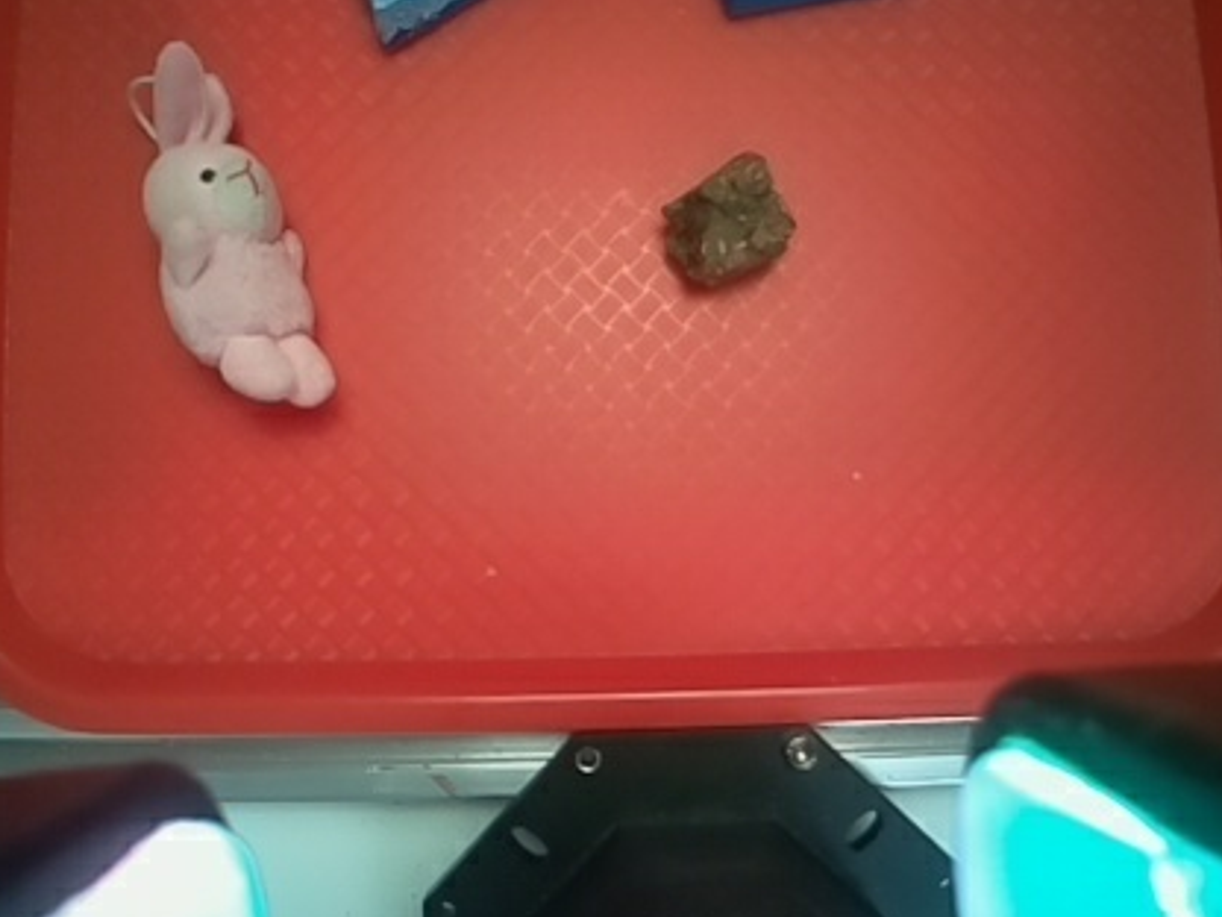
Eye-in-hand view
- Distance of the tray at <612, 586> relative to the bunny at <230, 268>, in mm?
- 140 mm
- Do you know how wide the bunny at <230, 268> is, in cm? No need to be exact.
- 4 cm
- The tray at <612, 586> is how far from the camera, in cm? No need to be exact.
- 29 cm
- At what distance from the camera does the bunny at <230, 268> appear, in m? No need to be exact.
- 0.26 m
